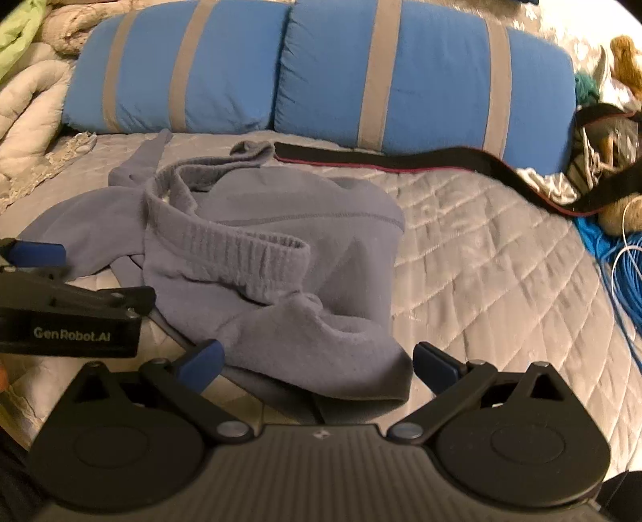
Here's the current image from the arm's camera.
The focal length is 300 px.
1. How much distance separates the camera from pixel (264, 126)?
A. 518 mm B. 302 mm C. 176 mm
A
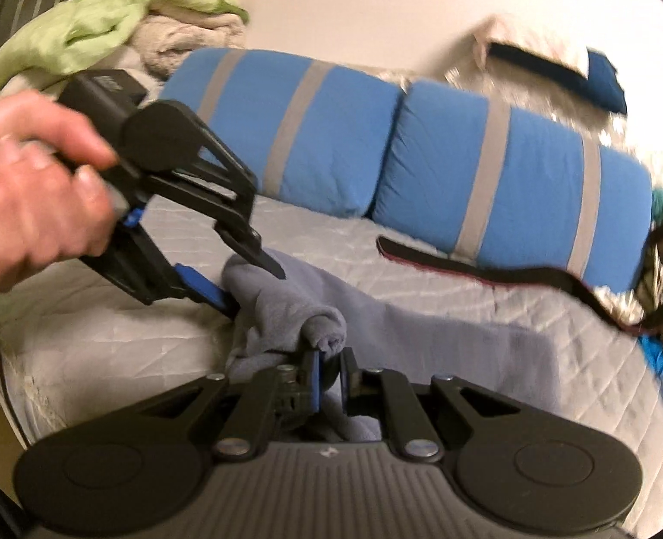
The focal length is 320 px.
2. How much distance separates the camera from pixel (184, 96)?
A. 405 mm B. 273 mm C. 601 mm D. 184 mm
C
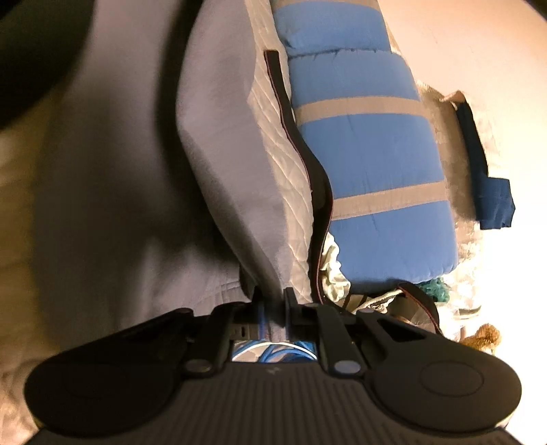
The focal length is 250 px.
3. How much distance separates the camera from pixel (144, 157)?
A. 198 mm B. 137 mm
B
